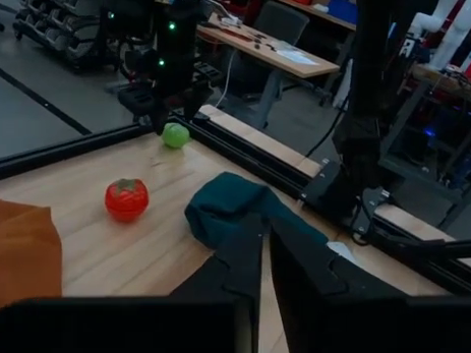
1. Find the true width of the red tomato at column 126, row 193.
2.0 inches
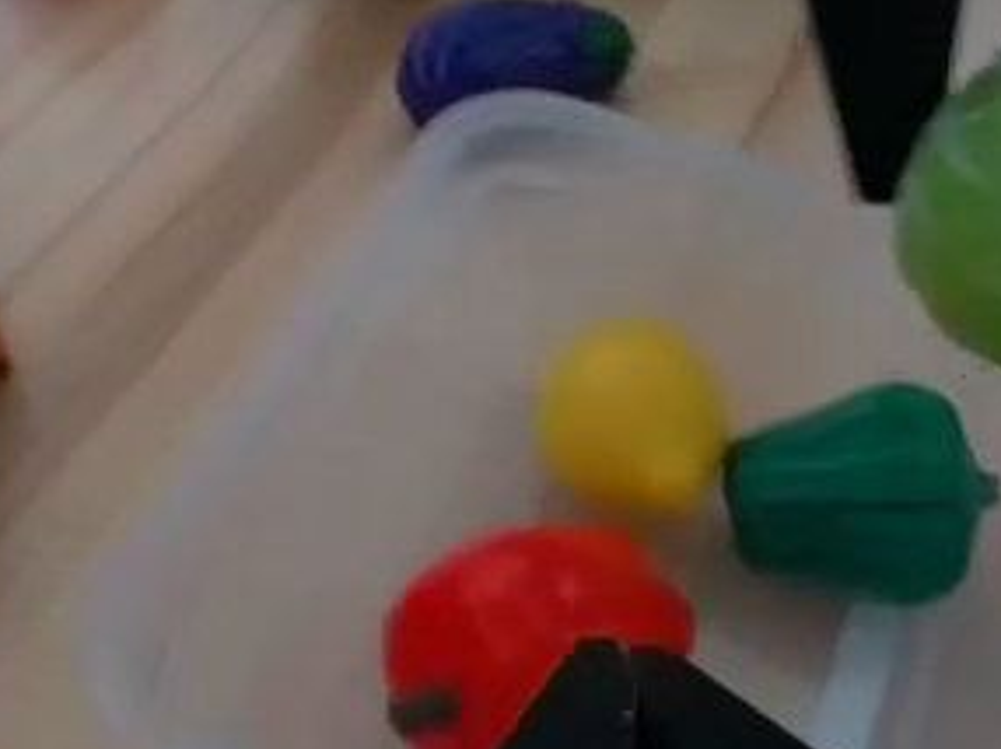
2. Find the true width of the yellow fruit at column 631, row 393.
1.6 inches
